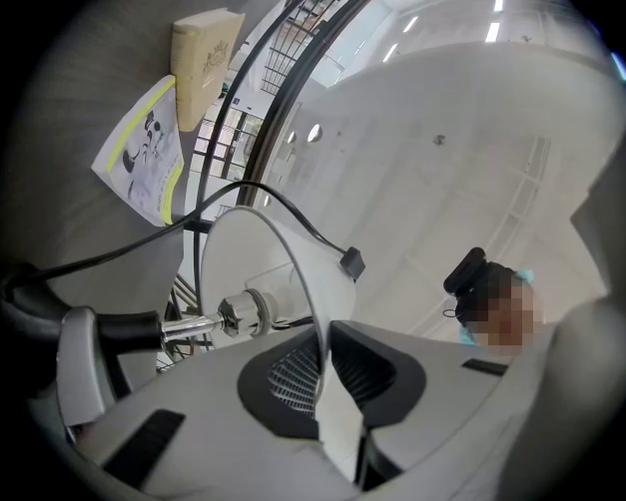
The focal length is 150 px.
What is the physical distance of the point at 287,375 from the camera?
6.2 centimetres

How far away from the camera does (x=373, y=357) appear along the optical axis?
61 mm

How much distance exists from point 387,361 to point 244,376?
6.0cm

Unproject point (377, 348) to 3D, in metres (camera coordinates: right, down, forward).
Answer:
(0.032, 0.049, 0.063)

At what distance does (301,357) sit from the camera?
72 mm

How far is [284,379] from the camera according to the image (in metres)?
0.060

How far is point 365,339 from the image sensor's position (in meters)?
0.073

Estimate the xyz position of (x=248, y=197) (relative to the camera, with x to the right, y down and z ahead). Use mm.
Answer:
(-300, -246, 644)

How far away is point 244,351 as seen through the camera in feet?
0.209

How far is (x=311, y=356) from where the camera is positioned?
81 millimetres

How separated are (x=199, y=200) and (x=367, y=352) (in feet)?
2.789

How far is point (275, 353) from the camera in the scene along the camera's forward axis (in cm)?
6.3
